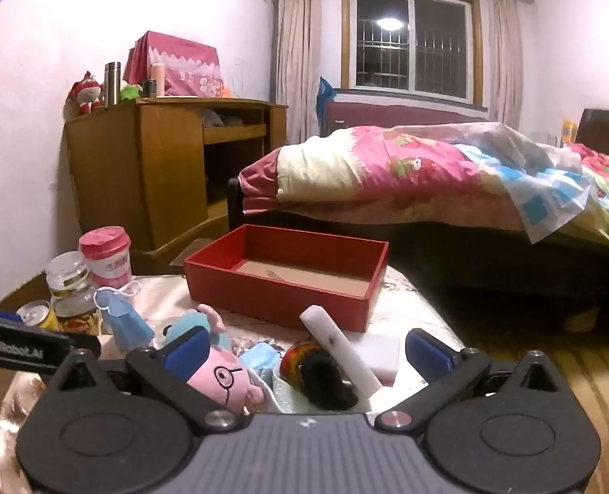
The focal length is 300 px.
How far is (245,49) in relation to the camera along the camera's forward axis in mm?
2150

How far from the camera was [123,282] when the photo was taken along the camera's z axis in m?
0.36

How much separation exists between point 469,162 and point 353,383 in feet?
1.85

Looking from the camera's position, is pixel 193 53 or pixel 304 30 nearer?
pixel 193 53

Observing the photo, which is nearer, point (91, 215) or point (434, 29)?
point (91, 215)

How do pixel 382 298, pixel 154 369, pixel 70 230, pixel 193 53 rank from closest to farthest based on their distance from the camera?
pixel 154 369 → pixel 382 298 → pixel 70 230 → pixel 193 53

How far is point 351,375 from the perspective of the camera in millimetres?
245

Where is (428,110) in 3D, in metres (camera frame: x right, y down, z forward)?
(1.185, -1.336, 2.497)

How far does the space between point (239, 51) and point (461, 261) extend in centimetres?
238.0

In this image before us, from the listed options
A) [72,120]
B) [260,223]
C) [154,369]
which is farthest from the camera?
[72,120]

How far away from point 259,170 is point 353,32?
2.91 metres

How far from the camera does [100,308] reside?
22.9 centimetres

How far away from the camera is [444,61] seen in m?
2.51

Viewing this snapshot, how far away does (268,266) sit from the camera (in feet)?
1.84

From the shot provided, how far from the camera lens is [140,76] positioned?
106.8cm

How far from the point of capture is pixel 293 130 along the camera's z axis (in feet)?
9.14

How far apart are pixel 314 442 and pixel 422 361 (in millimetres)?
74

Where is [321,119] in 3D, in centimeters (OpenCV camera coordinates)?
(16.4, -126.9, 278.8)

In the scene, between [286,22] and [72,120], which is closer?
[72,120]

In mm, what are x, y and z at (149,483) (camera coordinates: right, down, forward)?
(-25, 38, 32)

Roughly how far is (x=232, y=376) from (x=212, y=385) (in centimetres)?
2.4

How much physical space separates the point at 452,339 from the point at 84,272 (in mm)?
481

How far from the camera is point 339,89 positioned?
2791 mm
